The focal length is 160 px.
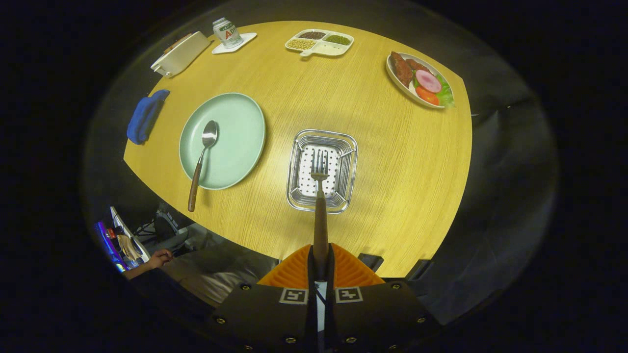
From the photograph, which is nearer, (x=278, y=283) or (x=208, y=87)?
(x=278, y=283)

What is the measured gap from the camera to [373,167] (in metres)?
0.27

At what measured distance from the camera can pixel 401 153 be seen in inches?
10.76

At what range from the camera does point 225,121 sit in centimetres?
26.4

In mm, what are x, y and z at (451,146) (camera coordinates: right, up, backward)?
(314, 99, -273)

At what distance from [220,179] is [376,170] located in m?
0.29

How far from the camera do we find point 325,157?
26.2cm

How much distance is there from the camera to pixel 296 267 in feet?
0.33

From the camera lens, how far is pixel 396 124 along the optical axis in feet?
0.89

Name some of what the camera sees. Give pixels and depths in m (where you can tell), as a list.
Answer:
- desk [392,161]: 0.274 m
- wire cutlery holder [294,167]
- plate [235,132]: 0.265 m

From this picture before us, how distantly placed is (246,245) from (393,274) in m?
0.34

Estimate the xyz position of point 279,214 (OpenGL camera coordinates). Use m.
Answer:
(-0.069, -0.065, -0.280)

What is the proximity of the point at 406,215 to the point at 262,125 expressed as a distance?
331 mm

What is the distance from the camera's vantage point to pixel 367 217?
27.8 centimetres

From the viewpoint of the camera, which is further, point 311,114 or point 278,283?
point 311,114

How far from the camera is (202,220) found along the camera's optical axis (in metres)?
0.28

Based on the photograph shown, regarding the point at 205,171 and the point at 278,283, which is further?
the point at 205,171

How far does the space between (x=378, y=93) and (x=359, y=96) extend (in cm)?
4.5
